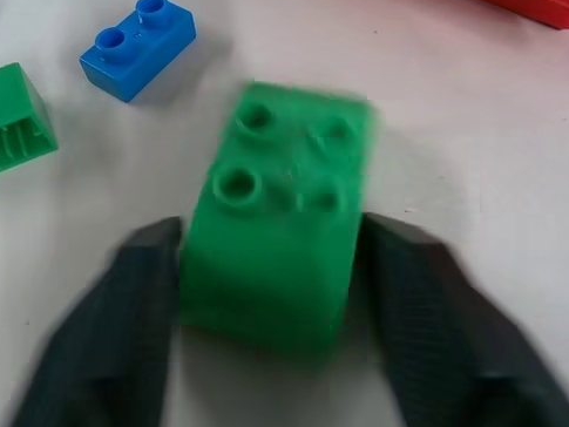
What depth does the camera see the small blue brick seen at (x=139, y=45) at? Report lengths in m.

About 0.130 meters

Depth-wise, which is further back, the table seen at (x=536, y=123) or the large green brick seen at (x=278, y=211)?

The table

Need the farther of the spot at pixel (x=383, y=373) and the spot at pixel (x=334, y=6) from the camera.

The spot at pixel (x=334, y=6)

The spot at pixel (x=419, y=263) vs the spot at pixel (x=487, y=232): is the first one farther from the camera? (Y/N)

N

